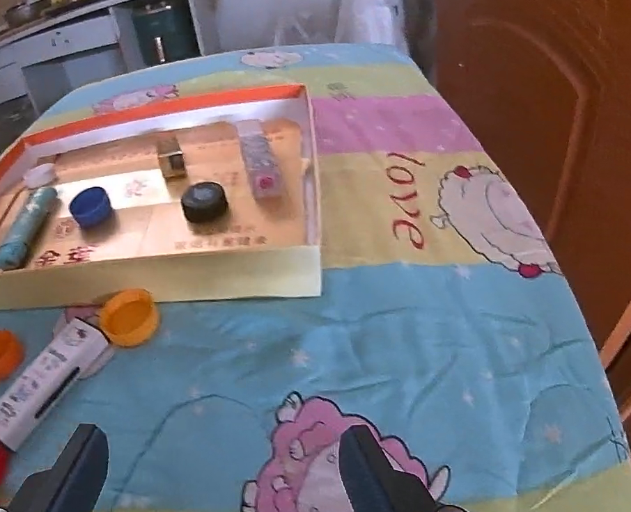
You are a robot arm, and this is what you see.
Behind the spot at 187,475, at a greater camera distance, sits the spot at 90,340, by 4.1 centimetres.
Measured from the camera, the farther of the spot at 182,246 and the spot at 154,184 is the spot at 154,184.
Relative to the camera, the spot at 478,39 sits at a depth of 77.8 centimetres.
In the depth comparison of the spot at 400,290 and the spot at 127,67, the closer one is the spot at 400,290.
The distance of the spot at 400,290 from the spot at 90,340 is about 15.9 centimetres.
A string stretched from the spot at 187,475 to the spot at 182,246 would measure 14.3 centimetres.
